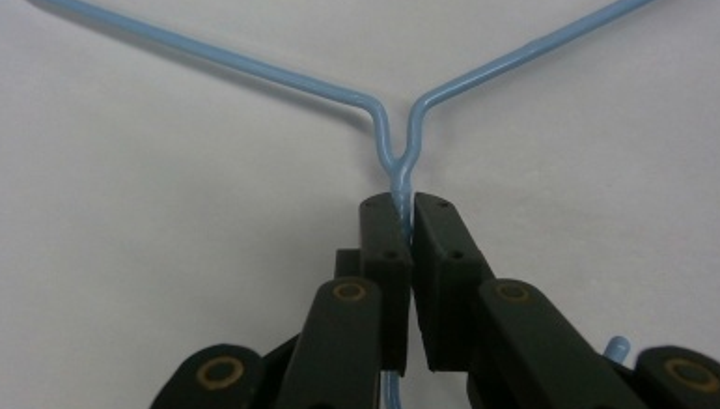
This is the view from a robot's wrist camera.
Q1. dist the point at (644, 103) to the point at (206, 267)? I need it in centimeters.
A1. Around 14.4 cm, point to point.

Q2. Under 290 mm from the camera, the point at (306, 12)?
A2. yes

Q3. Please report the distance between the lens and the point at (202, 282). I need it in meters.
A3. Depth: 0.130 m.

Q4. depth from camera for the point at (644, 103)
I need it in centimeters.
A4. It's about 11.9 cm away.

